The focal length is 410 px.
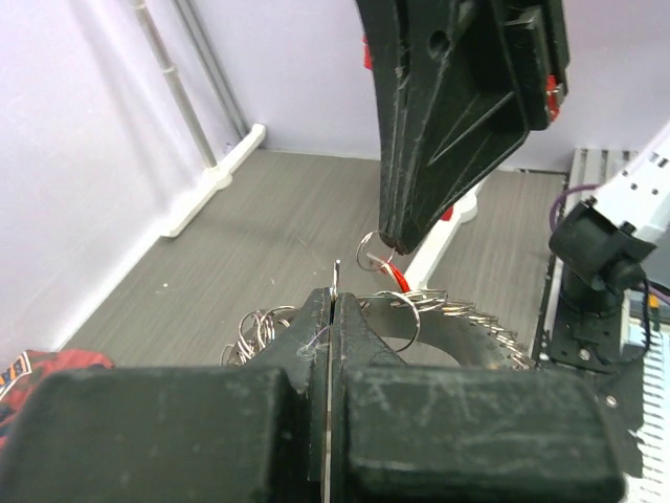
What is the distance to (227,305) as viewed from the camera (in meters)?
0.664

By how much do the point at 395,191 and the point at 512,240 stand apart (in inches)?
19.90

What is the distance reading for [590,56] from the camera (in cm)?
58.9

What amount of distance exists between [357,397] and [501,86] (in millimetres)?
167

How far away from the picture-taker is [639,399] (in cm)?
43.0

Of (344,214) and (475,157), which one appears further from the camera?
(344,214)

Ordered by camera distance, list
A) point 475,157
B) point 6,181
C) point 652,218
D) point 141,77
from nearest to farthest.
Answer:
1. point 475,157
2. point 652,218
3. point 6,181
4. point 141,77

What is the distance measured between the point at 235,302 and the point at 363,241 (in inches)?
9.10

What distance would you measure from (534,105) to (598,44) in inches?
21.64

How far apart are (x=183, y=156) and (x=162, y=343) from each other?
42.5 cm

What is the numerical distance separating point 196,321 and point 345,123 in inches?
19.79

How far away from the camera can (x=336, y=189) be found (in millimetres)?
790

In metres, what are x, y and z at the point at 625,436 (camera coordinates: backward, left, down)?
(-0.412, -0.295, 0.186)

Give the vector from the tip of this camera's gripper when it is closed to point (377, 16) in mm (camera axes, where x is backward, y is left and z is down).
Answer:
(-8, -19, -109)

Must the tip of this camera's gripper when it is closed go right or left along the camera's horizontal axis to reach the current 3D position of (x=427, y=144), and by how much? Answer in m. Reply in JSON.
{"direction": "right", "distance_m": 0.038}

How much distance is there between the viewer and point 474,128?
16.9 centimetres

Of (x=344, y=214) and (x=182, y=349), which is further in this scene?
(x=344, y=214)

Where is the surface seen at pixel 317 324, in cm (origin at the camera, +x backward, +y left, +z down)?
(-10.8, 0.5, 1.9)

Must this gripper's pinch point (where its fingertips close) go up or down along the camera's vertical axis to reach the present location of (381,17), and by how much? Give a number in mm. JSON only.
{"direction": "up", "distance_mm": 108}

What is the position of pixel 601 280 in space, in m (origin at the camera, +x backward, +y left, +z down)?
(-0.422, -0.277, 0.028)

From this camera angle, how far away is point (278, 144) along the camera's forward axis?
100.2cm

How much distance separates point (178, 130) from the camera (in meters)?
0.854

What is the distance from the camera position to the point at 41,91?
0.626 metres

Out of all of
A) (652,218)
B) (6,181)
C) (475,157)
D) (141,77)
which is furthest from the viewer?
(141,77)

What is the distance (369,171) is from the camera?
804mm

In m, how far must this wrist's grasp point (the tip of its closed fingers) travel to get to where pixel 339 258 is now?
0.524
